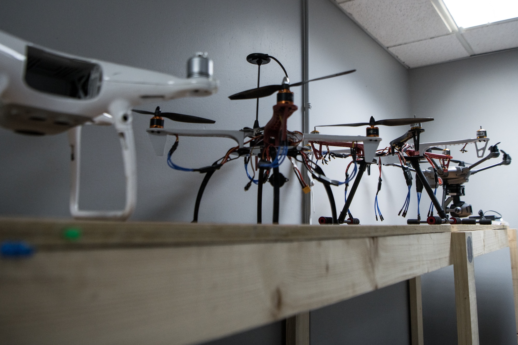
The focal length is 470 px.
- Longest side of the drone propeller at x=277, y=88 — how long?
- The maximum extent of the drone propeller at x=277, y=88 is roughly 24.6 cm.
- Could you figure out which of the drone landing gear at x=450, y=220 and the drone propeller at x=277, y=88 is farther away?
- In terms of distance to the camera, between the drone landing gear at x=450, y=220 and the drone propeller at x=277, y=88 the larger belongs to the drone landing gear.
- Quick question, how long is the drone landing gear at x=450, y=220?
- The length of the drone landing gear at x=450, y=220 is about 25.8 cm.
